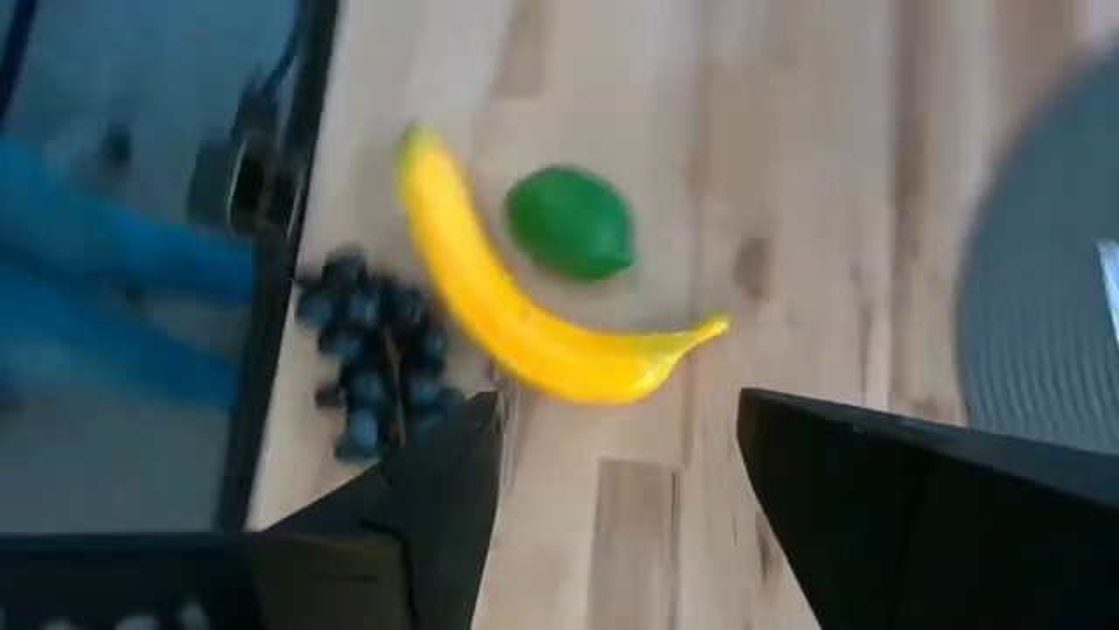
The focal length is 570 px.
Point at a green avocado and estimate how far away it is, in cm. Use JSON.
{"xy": [565, 207], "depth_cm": 26.0}
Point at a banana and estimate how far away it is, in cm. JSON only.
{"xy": [591, 366], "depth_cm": 25.5}
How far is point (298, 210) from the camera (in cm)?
31.8
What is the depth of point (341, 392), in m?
0.284
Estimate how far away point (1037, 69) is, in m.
0.279
